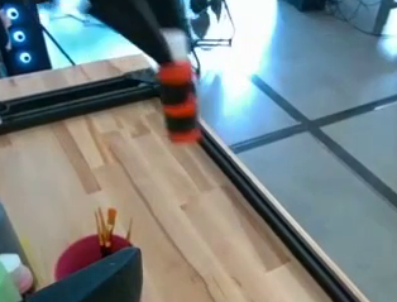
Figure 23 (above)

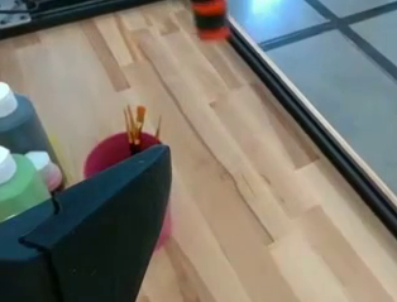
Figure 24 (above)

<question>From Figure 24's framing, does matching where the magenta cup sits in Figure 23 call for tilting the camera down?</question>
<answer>No</answer>
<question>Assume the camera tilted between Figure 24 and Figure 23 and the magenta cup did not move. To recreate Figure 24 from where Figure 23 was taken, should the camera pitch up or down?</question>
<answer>Down</answer>
